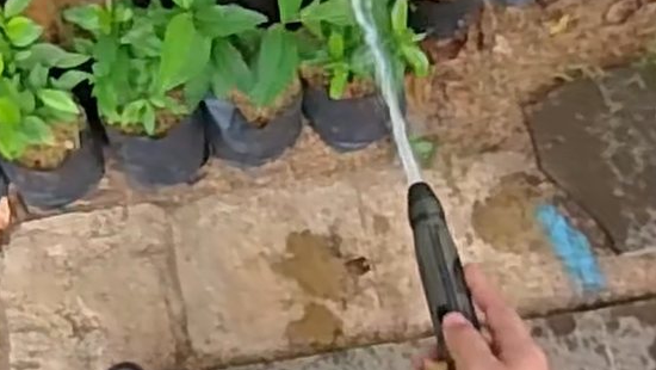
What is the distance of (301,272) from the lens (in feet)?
5.053

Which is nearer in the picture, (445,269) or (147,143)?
(445,269)

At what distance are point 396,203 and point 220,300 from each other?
0.326 m

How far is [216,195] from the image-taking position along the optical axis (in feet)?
5.169

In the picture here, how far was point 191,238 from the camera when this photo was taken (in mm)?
1541

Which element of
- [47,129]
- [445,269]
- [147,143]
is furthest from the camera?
[147,143]

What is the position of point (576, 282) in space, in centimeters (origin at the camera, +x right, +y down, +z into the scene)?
(39.0, 15.8, 156.1)

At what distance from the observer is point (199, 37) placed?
1287mm

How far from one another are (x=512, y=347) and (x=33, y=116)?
3.163ft

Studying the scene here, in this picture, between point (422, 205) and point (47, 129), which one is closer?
point (422, 205)

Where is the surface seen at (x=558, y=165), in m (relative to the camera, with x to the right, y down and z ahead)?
(0.367, -0.028, 1.601)

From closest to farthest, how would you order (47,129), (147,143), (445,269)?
(445,269), (47,129), (147,143)

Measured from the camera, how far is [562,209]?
1578mm

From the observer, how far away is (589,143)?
161.6cm

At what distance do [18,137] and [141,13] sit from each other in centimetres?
25.0

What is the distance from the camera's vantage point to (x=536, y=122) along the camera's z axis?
1.626 meters

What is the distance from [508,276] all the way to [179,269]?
0.526m

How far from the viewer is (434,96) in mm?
1640

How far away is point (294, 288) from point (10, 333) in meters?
0.480

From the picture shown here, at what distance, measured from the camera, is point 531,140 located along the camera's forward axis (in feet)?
5.305

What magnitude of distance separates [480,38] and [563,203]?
1.043 feet

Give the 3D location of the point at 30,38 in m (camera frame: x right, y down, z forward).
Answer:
(-0.418, -0.207, 1.295)
